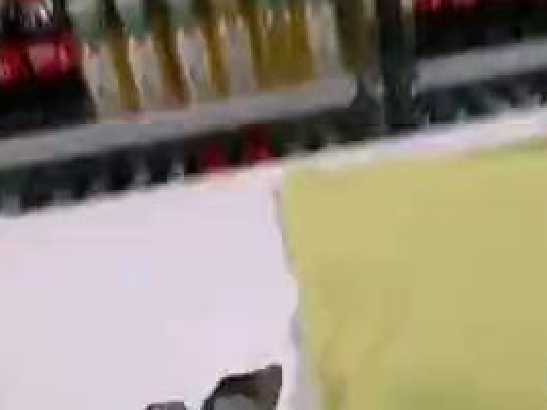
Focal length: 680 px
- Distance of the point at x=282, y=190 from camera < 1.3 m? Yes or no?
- Yes.
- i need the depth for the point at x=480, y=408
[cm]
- Approx. 31.2 cm.
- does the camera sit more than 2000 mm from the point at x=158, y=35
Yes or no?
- No.
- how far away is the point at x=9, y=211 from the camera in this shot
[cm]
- Approx. 121.9 cm.
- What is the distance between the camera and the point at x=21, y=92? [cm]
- Approx. 111.8 cm.
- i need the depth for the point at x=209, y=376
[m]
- Approx. 0.382 m.
